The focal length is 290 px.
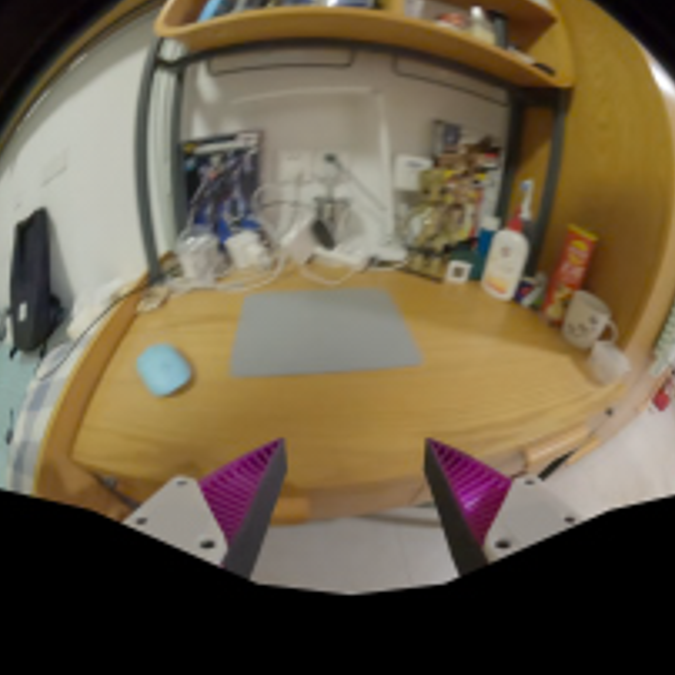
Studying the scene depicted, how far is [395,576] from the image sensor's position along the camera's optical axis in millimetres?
680

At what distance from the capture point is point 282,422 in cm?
28.0

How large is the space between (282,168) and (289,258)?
0.201 meters

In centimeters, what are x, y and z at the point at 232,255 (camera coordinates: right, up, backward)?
(-22.4, 17.1, -57.5)

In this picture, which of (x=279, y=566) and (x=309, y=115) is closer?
(x=309, y=115)

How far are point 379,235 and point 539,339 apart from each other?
1.376 feet

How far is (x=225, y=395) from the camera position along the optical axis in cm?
30.2

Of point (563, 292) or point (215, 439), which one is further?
point (563, 292)

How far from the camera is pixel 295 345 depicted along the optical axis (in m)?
0.378

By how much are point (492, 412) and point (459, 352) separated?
0.108 m

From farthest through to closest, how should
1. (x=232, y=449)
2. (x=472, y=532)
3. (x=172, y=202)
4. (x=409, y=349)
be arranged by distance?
(x=172, y=202) → (x=409, y=349) → (x=232, y=449) → (x=472, y=532)

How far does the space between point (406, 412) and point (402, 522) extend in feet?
2.613

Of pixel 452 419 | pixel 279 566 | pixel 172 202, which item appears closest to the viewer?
pixel 452 419

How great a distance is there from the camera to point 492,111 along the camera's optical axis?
469 mm

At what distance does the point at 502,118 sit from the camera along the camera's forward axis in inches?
19.10

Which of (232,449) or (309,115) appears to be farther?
(309,115)

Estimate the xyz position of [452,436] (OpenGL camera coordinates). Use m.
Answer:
(0.117, -0.102, -0.273)

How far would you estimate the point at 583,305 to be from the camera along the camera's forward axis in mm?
385

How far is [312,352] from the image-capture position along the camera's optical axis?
0.368 metres

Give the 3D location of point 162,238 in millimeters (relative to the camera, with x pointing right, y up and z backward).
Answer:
(-440, 240, -600)

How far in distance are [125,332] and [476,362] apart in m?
0.536

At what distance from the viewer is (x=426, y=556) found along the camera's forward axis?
2.398ft

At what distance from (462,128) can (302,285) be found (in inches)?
20.38
